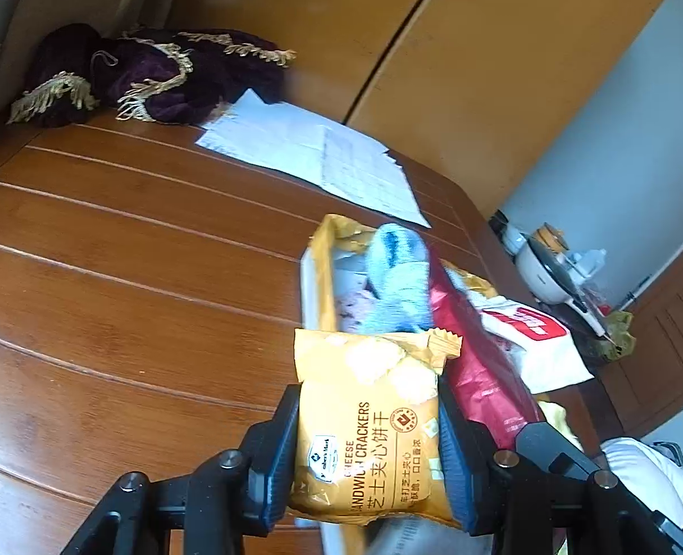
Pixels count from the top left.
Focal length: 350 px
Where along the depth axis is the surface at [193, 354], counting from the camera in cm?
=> About 17.5 cm.
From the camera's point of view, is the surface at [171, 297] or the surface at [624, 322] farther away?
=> The farther one is the surface at [624, 322].
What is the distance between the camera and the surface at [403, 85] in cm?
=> Around 56.2 cm.
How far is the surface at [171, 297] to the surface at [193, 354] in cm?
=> Close to 4.1 cm.
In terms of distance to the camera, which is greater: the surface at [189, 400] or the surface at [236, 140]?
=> That's the surface at [236, 140].
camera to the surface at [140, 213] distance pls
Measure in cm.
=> The camera is 22.6 cm from the surface at [140, 213].
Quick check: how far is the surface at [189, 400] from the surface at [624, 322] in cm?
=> About 204.9 cm apart.
